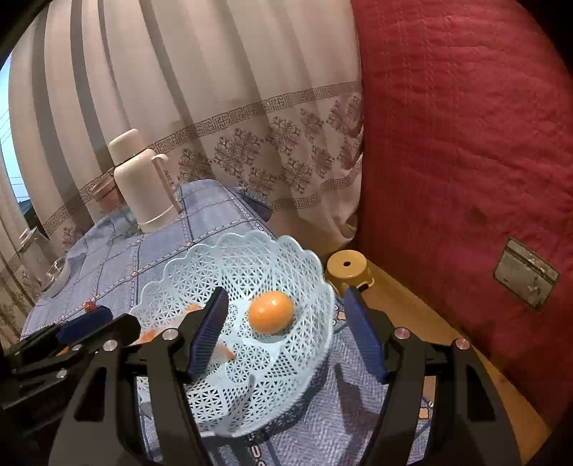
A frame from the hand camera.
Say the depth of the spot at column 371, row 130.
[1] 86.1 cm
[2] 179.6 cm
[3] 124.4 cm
1
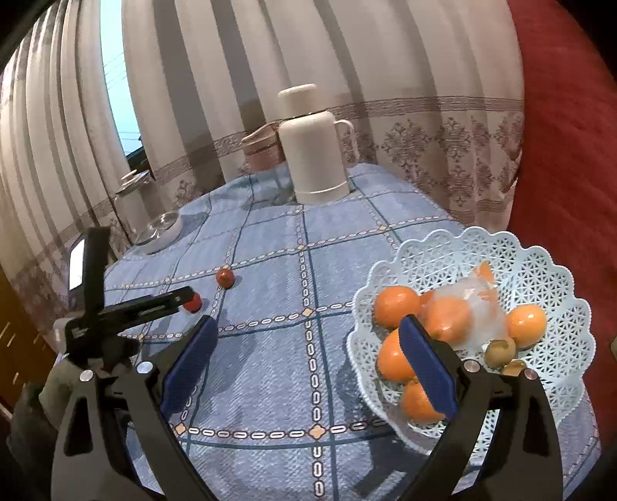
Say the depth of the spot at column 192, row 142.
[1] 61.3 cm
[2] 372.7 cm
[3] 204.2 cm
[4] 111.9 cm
1
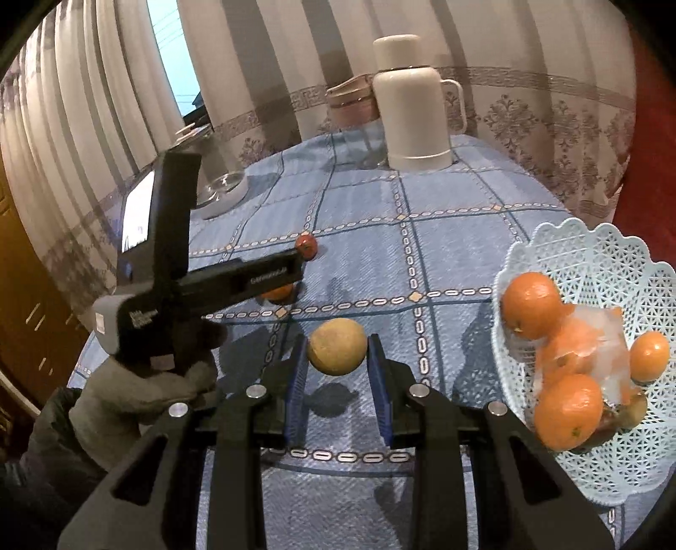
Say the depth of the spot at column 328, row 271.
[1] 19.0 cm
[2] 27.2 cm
2
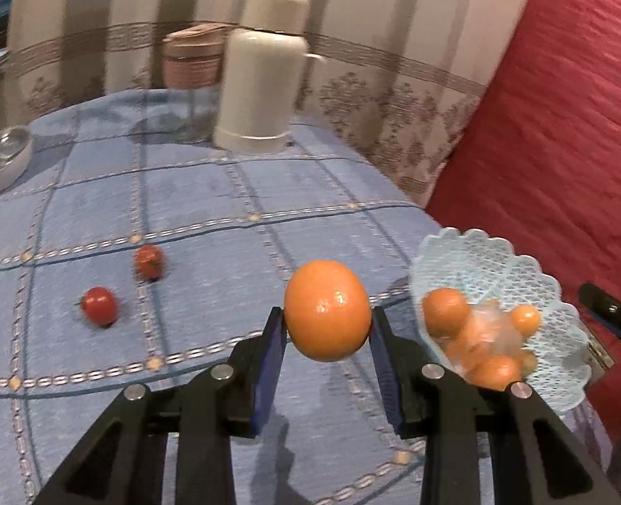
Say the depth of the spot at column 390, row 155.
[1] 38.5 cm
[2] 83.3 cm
2
